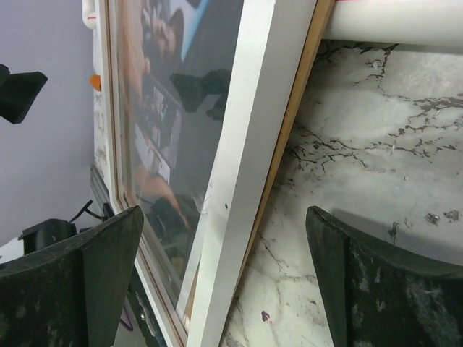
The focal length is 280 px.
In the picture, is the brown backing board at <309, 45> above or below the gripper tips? Above.
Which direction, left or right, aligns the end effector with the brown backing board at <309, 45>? Right.
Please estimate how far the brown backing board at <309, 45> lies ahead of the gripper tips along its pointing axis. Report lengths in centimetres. 3.2 cm.
